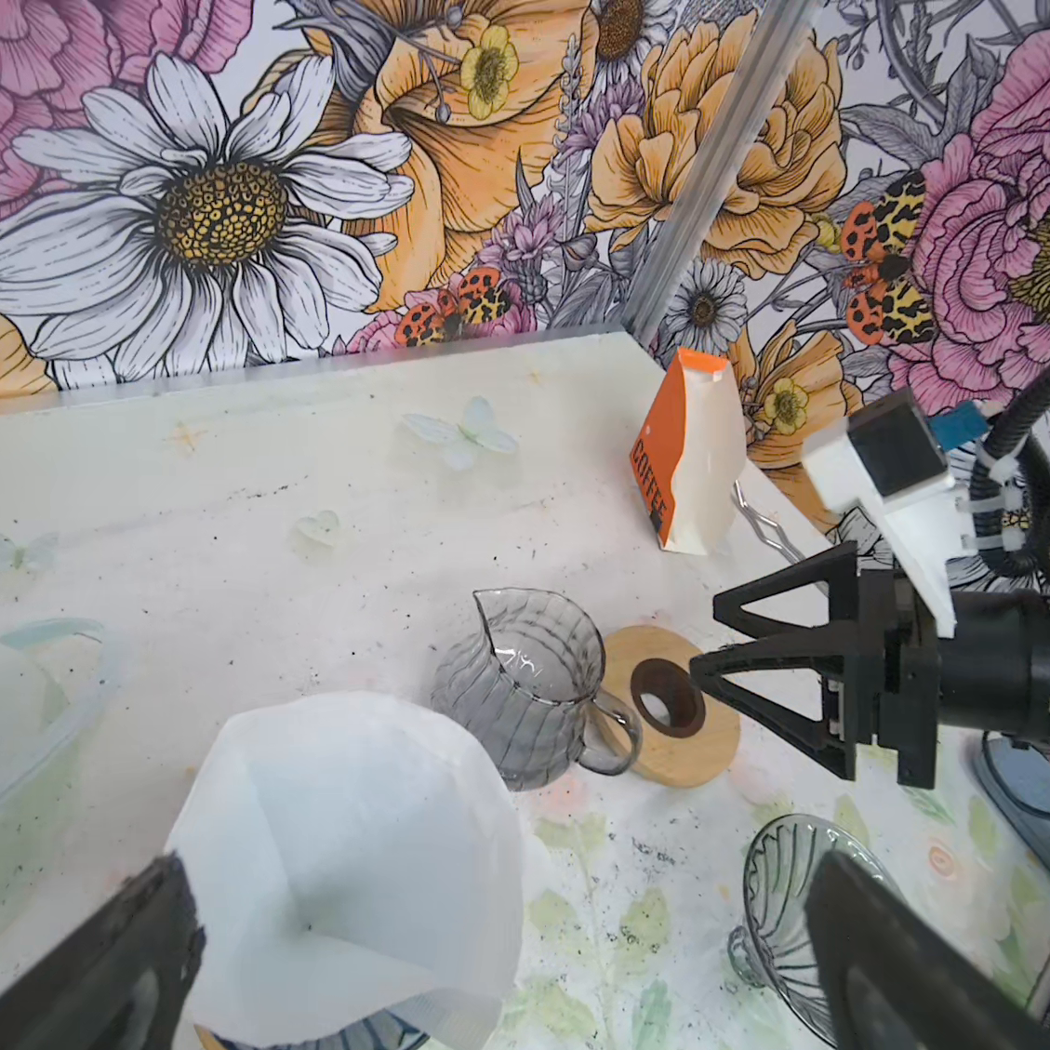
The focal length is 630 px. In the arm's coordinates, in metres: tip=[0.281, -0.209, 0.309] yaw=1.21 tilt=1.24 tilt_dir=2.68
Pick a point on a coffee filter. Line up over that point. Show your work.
Coffee filter: at (347, 848)
Where the gripper would land: (376, 1031)
Gap right in the image ≈ -0.015 m
Gap up in the image ≈ 0.055 m
Image right, in the arm's axes = (cos(yaw), sin(yaw)) = (cos(1.21), sin(1.21)) = (0.353, 0.936)
Image up, in the arm's axes = (-sin(yaw), cos(yaw)) = (-0.936, 0.353)
Move = gap right × image right + gap up × image up = -0.015 × (0.353, 0.936) + 0.055 × (-0.936, 0.353) = (-0.057, 0.005) m
Goal = tip + move = (0.281, -0.209) + (-0.057, 0.005) = (0.224, -0.204) m
Distance to move = √((-0.057)² + 0.005²) = 0.057 m
Lined up before moving (within 0.02 m)? 0.057 ≥ 0.02, so no
